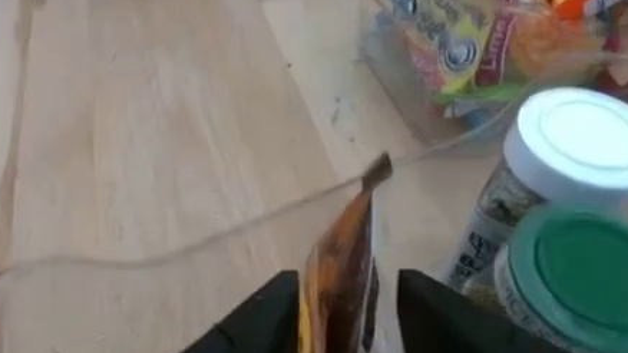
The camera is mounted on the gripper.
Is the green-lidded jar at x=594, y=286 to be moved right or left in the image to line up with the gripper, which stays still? left
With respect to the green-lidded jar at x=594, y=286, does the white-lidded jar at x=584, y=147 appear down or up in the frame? up
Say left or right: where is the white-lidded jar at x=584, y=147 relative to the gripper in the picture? right
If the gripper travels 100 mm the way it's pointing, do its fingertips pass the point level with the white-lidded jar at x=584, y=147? yes
